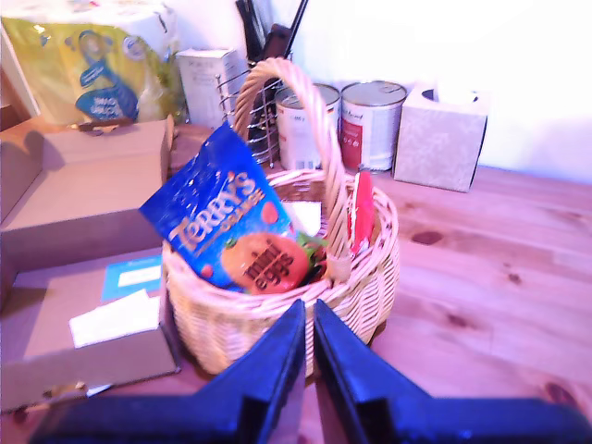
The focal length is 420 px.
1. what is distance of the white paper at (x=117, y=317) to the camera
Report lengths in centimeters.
45.5 centimeters
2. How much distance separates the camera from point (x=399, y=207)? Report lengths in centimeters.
60.2 centimeters
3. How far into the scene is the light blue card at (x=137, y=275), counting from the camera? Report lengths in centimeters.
50.8 centimeters
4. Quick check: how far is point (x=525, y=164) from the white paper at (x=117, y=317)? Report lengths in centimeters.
61.8 centimeters
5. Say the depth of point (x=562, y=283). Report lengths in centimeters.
47.3 centimeters
